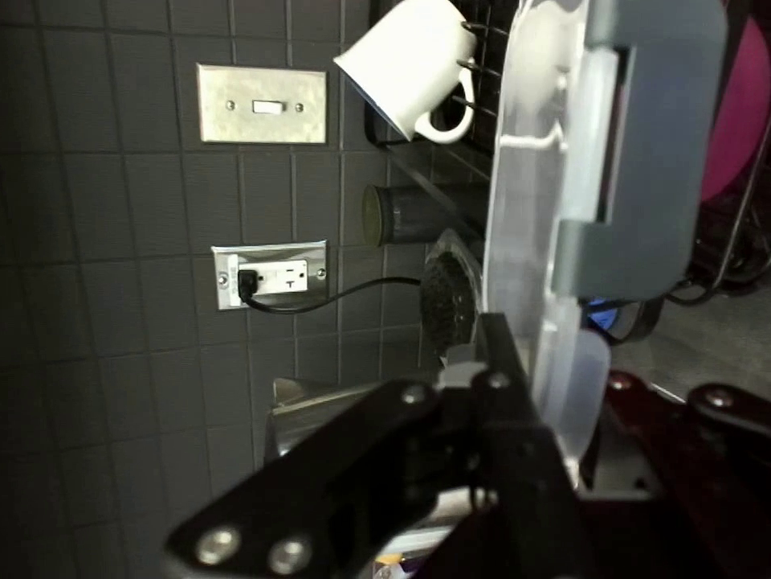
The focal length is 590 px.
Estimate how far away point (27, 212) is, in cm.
51.1
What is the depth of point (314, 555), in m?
0.08
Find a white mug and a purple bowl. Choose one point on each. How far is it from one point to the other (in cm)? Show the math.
White mug: at (410, 64), depth ≈ 46.9 cm
Purple bowl: at (740, 112), depth ≈ 23.2 cm
Gap across the image ≈ 17.2 cm
Depth gap = 46.9 - 23.2 = 23.7 cm
Distance = √(gap across the image² + depth gap²) = √(17.2² + 23.7²) = 29.3 cm
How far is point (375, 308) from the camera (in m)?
0.66
